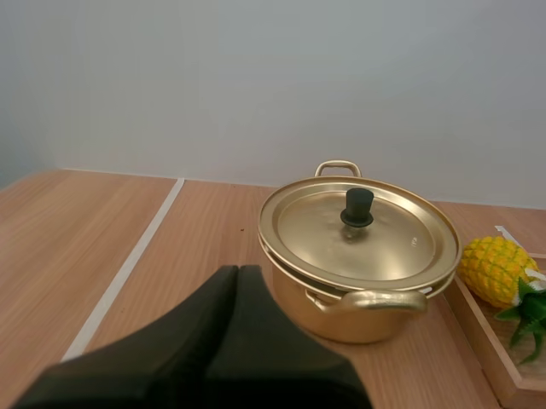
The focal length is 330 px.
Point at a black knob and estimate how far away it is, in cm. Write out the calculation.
Pixel: (357, 207)
Endpoints: (356, 227), (358, 187)
Span in pixels = sqrt((358 - 356)**2 + (227 - 187)**2) = 40 px
Actual span ~ 3.5 cm
Depth = focal length * actual span / span in pixels = 330 * 3.5 / 40 = 28.9 cm
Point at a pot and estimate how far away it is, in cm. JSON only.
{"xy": [358, 294], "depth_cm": 20.4}
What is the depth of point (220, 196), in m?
0.468
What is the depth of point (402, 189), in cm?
33.9
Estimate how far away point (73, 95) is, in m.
0.443
